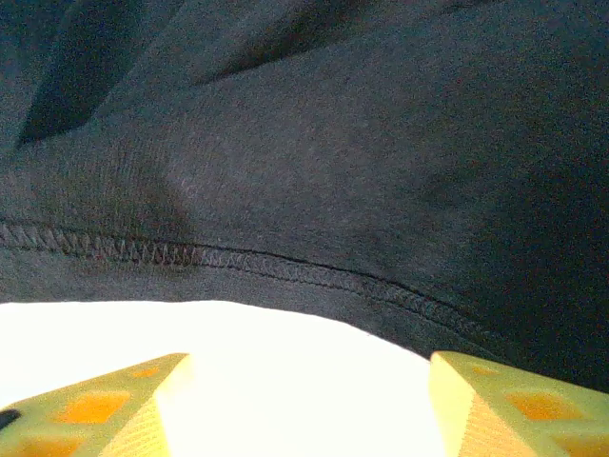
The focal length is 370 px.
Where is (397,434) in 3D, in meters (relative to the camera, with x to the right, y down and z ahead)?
(0.032, 0.072, 0.131)

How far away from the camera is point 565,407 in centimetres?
6.6

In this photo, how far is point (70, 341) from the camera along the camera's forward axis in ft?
0.661

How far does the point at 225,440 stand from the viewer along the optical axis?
0.159 metres

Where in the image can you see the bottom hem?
(286, 268)

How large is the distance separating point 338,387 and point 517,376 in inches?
3.08

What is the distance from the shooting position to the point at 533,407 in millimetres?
72

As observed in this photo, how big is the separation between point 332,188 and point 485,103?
4.8cm

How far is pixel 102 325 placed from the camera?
0.192 meters

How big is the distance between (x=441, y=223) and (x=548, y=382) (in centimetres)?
5.0

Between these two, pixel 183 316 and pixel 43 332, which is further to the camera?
pixel 43 332

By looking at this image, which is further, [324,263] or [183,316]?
[183,316]

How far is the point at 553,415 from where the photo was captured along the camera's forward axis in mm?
69

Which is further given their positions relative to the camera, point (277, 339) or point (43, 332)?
point (43, 332)

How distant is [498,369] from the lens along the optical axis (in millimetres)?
78

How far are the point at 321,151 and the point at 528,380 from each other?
0.074 metres

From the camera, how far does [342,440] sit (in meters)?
0.138

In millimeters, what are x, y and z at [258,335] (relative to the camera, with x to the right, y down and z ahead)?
(-20, 43, 155)
